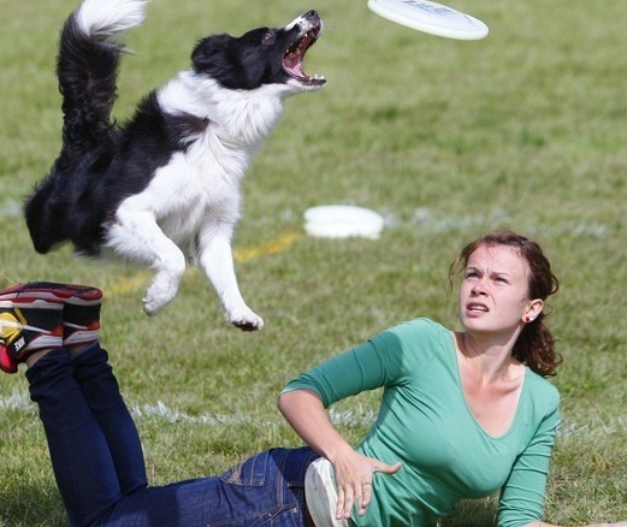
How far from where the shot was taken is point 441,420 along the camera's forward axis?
7756 millimetres

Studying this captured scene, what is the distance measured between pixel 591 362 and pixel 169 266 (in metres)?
4.74

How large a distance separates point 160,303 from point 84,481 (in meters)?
0.62

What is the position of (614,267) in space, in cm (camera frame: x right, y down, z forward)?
(190, 3, 1585)

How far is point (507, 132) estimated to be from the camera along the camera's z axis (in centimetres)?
2327

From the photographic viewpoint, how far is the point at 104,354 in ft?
28.2

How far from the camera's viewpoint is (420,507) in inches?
318

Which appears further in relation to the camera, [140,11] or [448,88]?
[448,88]

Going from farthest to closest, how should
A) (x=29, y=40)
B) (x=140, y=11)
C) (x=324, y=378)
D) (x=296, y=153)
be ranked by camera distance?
1. (x=29, y=40)
2. (x=296, y=153)
3. (x=140, y=11)
4. (x=324, y=378)

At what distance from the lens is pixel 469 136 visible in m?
22.9

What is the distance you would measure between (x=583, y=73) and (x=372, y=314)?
41.8 ft

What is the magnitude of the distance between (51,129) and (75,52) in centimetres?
1412

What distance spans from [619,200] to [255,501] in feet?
39.1

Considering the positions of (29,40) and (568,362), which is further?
(29,40)

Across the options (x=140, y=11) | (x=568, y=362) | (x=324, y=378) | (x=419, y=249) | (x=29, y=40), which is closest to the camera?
(x=324, y=378)

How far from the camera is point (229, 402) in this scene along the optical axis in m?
11.3

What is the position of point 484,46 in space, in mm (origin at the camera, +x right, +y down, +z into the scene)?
(1906, -2423, 27997)

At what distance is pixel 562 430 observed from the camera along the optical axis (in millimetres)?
10715

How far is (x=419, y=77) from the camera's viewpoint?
26.3 metres

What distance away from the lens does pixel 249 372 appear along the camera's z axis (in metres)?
12.1

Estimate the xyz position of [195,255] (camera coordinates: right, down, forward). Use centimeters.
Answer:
(-43, -3, 907)

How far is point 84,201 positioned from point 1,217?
9.71 metres

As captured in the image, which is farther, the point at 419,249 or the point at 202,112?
the point at 419,249
